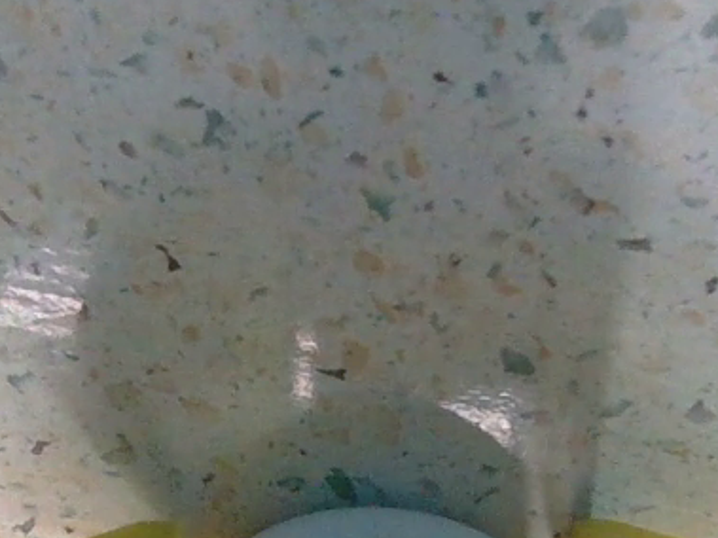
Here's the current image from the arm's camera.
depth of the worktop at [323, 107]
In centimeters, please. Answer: 7.0 cm.
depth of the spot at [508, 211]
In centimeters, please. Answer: 7.3 cm.
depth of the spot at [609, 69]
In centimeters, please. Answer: 6.6 cm.
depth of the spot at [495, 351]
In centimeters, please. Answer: 8.0 cm.
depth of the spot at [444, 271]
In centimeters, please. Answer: 7.6 cm.
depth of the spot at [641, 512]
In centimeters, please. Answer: 8.8 cm.
